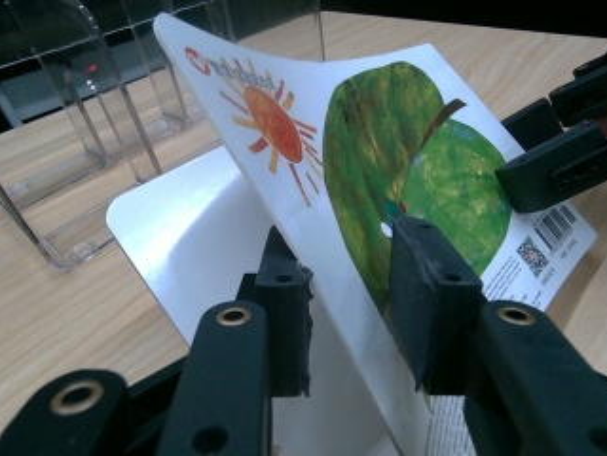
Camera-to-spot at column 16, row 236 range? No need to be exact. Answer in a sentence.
In this image, the depth of the spot at column 16, row 236 is roughly 28cm.

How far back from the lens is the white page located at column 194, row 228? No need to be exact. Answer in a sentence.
The z-distance from the camera to the white page located at column 194, row 228 is 16cm.

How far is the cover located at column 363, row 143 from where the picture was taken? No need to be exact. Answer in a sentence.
Relative to the camera, the cover located at column 363, row 143 sits at a depth of 14cm.

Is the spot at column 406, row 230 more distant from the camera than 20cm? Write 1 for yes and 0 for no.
0

